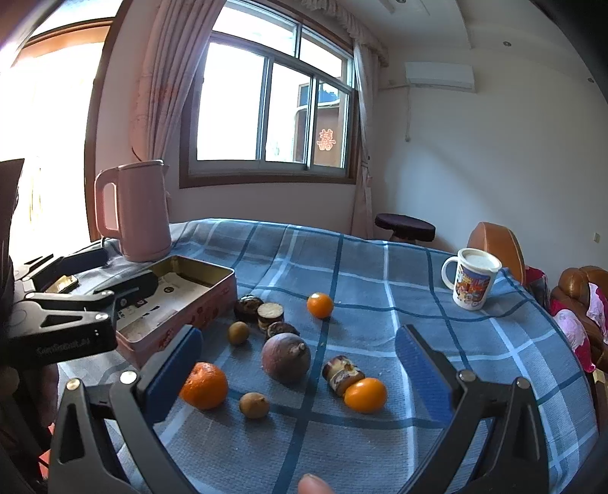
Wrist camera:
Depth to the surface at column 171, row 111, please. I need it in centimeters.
83.1 cm.

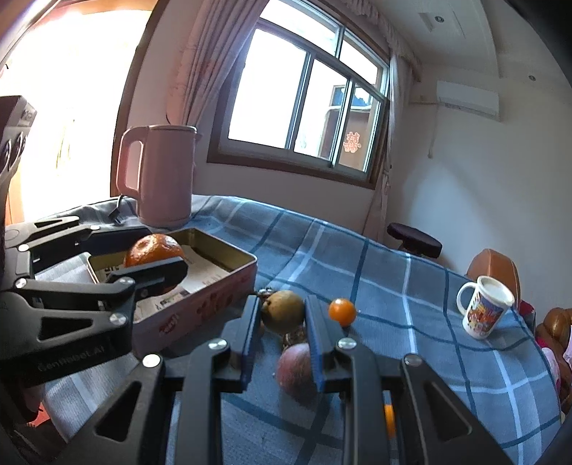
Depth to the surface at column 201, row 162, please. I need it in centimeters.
114.6 cm.

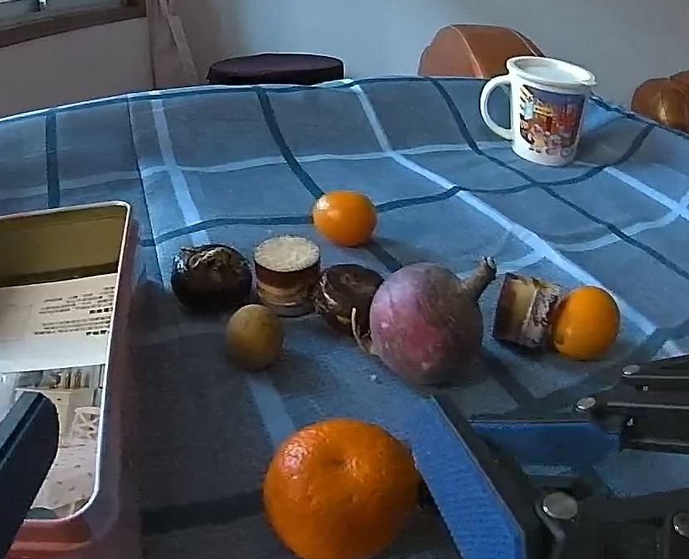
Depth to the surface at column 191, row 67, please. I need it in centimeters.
230.9 cm.

